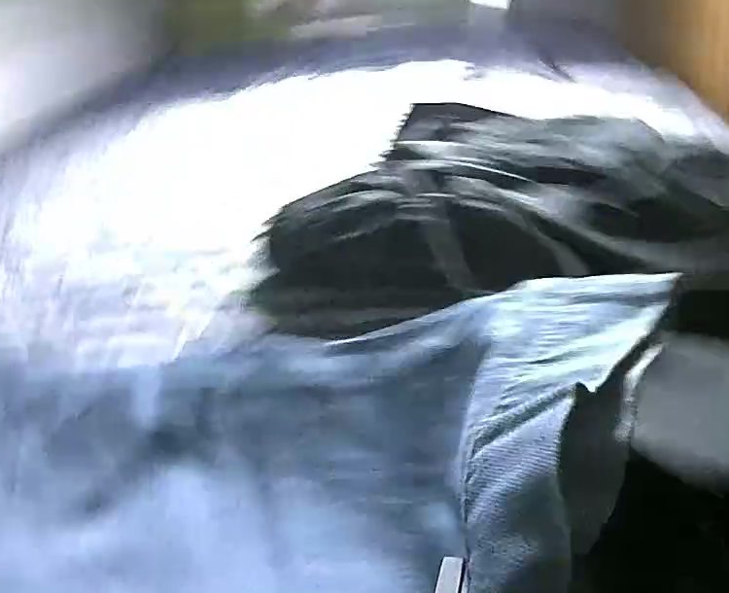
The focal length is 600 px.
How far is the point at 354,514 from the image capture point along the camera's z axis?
0.176 meters

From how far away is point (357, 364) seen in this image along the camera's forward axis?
230 millimetres

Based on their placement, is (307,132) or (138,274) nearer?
(138,274)

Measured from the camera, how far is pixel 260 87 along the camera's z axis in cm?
87.8

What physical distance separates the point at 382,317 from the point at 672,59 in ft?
2.523

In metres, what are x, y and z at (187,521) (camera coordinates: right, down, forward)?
(-0.060, 0.069, 0.181)

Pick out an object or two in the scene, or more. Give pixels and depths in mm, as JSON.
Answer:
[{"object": "black garment", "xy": [556, 212], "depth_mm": 274}]

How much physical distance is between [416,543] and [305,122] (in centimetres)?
53.4

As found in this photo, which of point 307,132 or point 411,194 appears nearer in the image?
point 411,194

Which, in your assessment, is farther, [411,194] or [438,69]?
[438,69]

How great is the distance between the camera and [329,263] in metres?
0.300

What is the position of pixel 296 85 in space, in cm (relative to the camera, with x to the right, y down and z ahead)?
(-10.8, -30.6, 83.8)

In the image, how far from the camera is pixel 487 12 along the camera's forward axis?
72.1 cm

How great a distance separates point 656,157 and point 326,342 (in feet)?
0.661

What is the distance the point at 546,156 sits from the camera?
0.319 metres

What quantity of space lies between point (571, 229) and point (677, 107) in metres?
0.447

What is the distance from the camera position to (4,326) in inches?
13.94

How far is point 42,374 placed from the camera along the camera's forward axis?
0.904 ft
